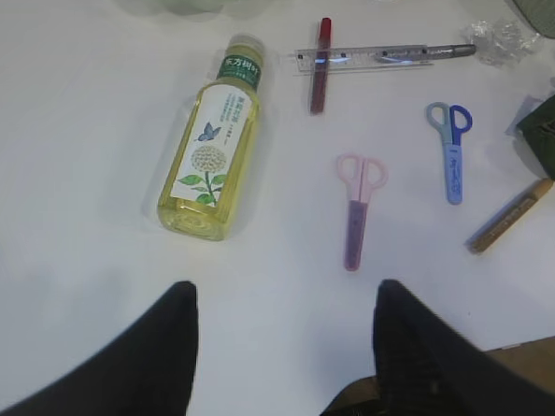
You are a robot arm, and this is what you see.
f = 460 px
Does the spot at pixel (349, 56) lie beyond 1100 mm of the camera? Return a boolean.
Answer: false
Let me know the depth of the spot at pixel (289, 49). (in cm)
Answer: roughly 51.5 cm
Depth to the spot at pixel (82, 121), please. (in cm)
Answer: roughly 44.1 cm
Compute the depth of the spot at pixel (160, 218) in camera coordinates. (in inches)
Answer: roughly 15.4 in
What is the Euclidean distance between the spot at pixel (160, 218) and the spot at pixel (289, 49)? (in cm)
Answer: roughly 25.2 cm
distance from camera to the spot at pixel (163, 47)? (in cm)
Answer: roughly 48.8 cm
